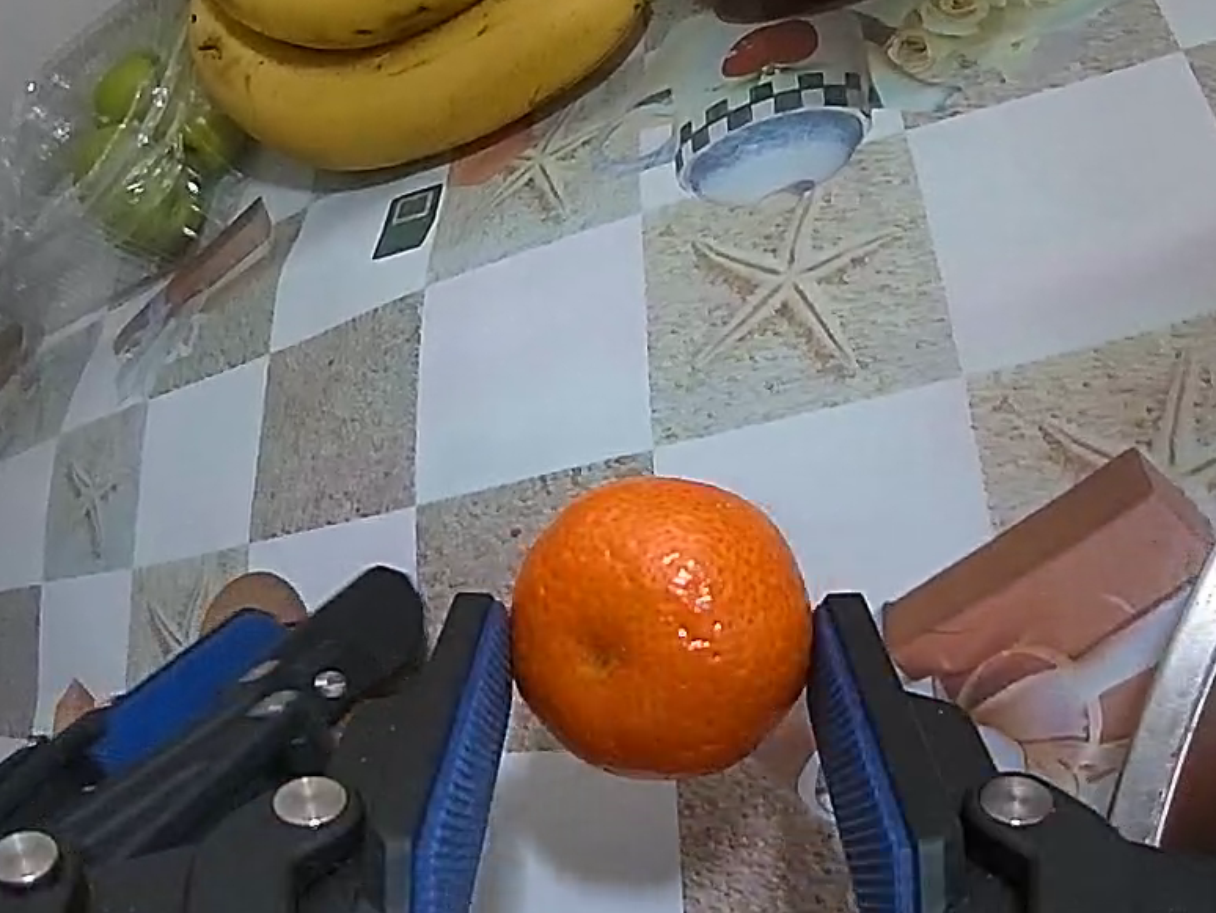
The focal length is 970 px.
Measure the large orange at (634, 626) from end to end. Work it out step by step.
Real size: about 3.7 cm
Opposite edges: (512, 626), (809, 626)
Apparent size = 809 - 512 = 297 px
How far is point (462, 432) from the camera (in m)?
0.234
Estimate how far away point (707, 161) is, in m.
0.231
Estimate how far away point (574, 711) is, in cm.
11.3
